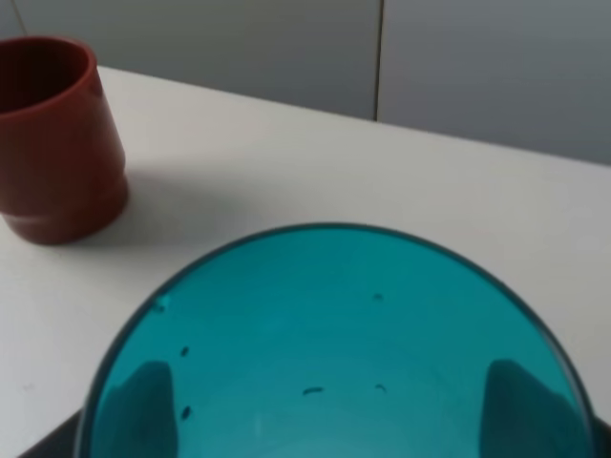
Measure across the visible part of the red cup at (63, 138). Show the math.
Physical span ≈ 10.8 cm
Endpoints: (63, 39), (63, 241)
Span in pixels = 241 - 39 = 202 px
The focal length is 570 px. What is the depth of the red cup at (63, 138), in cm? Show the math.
Depth = focal length × physical span / span in pixels = 570 × 10.8 / 202 = 30.5 cm
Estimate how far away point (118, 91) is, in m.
0.42
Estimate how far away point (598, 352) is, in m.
0.27
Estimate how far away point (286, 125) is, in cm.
39.1
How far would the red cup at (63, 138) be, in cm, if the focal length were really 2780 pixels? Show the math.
Depth = focal length × physical span / span in pixels = 2780 × 10.8 / 202 = 148.6 cm
